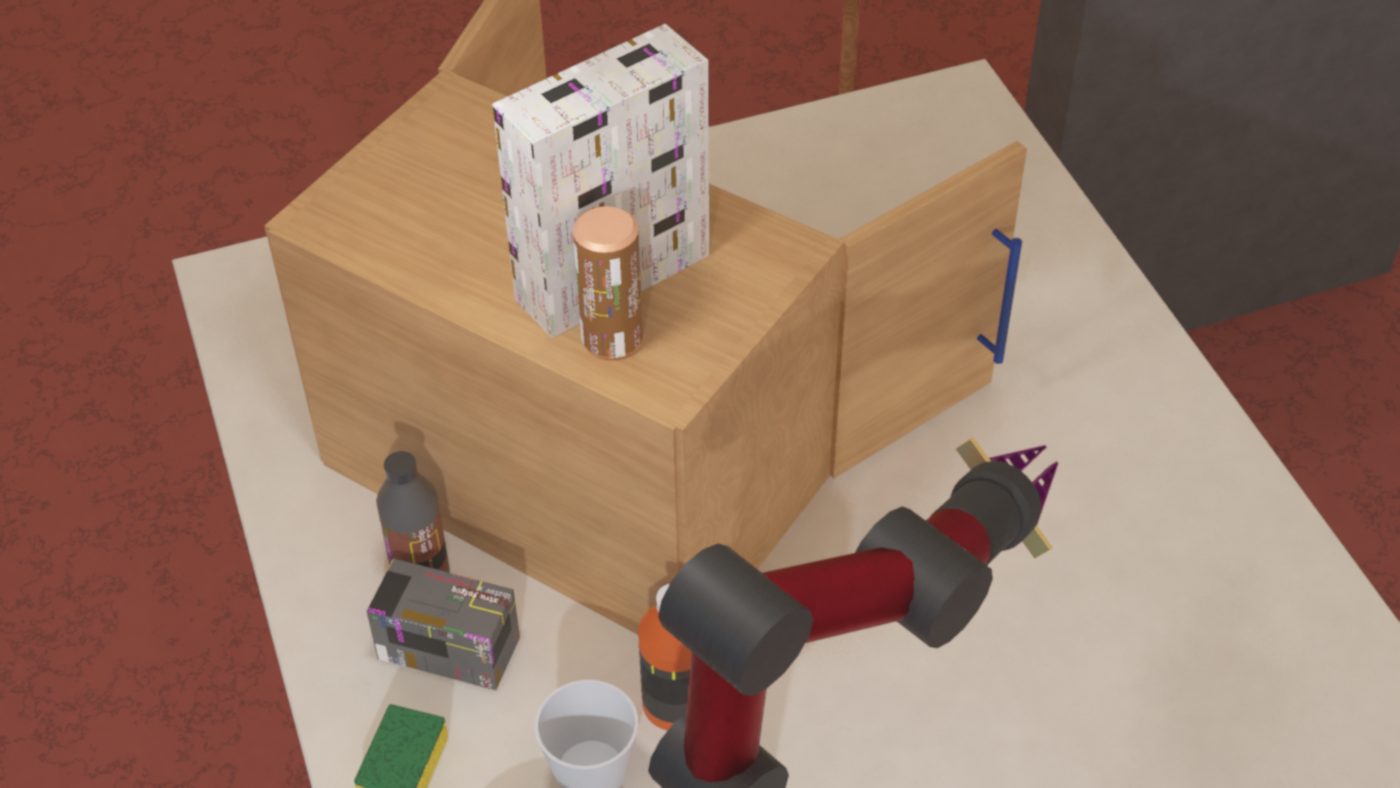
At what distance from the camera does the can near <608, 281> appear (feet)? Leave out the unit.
5.2
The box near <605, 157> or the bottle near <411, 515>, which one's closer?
box
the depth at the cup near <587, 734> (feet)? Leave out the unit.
5.9
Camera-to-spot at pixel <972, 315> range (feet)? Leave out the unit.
6.5
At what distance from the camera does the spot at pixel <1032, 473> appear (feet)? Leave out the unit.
6.6
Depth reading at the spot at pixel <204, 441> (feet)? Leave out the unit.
10.1
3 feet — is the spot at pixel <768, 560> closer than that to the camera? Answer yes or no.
No
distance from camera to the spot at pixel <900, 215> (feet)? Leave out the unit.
5.8
